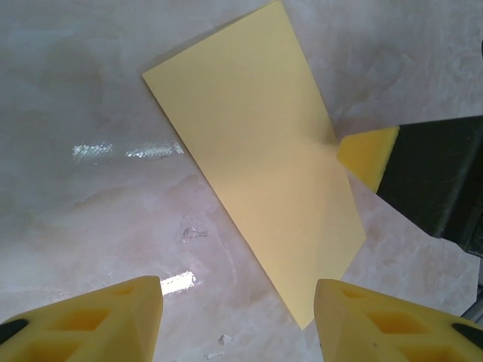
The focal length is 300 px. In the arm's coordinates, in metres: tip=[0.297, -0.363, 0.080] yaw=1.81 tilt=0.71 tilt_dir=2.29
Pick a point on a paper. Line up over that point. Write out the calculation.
Paper: at (238, 96)
Spot straight below the gripper: (158, 238)
Offset right in the image: about 0.046 m
Offset up in the image: about 0.071 m
Image right, in the arm's axes = (cos(yaw), sin(yaw)) = (cos(1.81), sin(1.81)) = (-0.237, 0.972)
Image up, in the arm's axes = (-sin(yaw), cos(yaw)) = (-0.972, -0.237)
Move = offset right * image right + offset up * image up = 0.046 * (-0.237, 0.972) + 0.071 * (-0.972, -0.237) = (-0.080, 0.028) m
Target = tip + move = (0.297, -0.363) + (-0.080, 0.028) = (0.217, -0.335) m
Distance to move = sqrt((-0.080)^2 + 0.028^2) = 0.085 m
Lined up already (within 0.02 m)? 0.085 >= 0.02, so no
